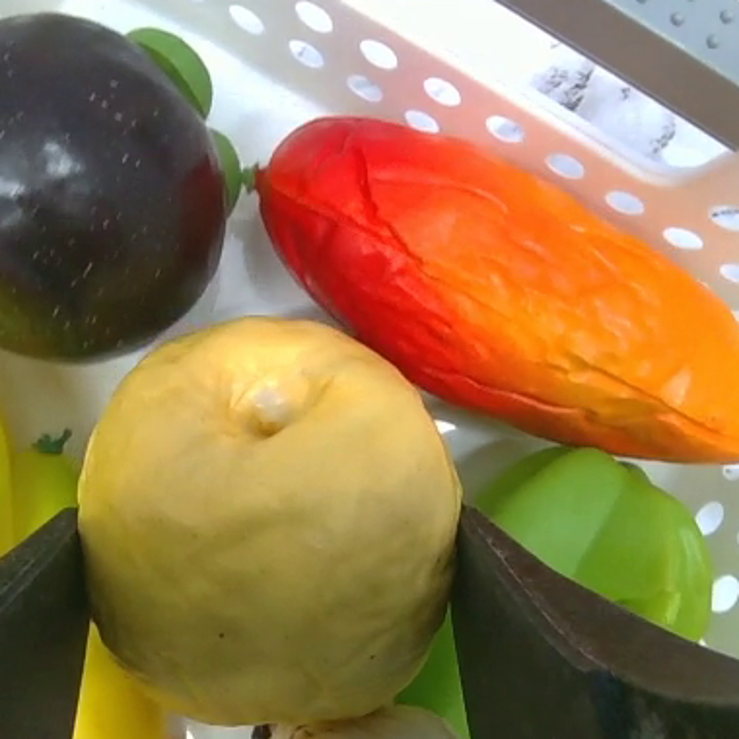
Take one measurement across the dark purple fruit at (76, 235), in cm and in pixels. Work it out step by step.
True span ~ 6.0 cm
Opposite edges: (2, 20), (117, 355)
Apparent span = sqrt((117 - 2)**2 + (355 - 20)**2) = 354 px
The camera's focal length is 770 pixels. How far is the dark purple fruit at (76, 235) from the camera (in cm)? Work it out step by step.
Distance = focal length * true span / apparent span = 770 * 6.0 / 354 = 13.1 cm
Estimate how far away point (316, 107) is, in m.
0.183
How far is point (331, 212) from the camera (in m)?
0.146
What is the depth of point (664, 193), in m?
0.145
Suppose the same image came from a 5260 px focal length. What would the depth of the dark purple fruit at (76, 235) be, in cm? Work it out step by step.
Distance = focal length * true span / apparent span = 5260 * 6.0 / 354 = 89.2 cm
